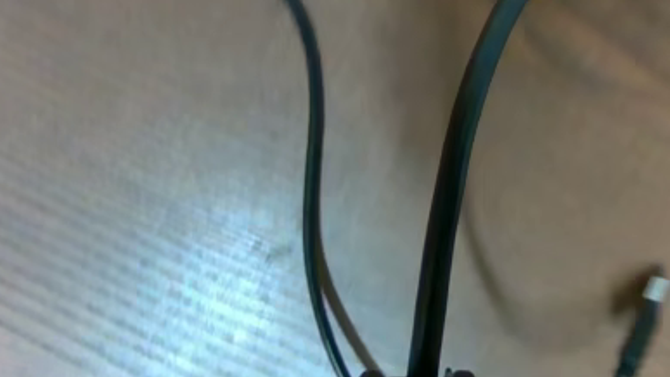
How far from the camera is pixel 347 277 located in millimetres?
215

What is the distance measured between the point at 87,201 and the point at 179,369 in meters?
0.071

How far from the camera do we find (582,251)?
8.22 inches

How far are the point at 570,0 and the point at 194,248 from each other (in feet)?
0.545

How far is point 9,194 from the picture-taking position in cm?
21.8

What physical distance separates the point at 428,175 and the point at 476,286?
0.156ft

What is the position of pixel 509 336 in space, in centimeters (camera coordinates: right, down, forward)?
(7.0, 5.9, 21.5)

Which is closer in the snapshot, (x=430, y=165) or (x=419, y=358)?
(x=419, y=358)

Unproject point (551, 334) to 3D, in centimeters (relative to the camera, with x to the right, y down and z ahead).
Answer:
(8.7, 5.9, 21.4)

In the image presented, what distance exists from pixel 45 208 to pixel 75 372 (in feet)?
0.208

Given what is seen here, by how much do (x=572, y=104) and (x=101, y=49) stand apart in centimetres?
17.0

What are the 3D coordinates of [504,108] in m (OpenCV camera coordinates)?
(0.064, -0.030, 0.204)

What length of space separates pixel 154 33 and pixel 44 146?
0.185ft

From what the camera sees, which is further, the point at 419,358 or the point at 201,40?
the point at 201,40

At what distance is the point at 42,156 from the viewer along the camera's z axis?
0.216 m

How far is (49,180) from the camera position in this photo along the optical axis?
0.712ft

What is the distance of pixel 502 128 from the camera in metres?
0.205

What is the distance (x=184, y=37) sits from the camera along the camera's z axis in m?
0.208

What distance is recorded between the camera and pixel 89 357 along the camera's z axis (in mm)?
225

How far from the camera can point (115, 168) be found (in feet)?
0.706

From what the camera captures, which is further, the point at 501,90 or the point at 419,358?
the point at 501,90
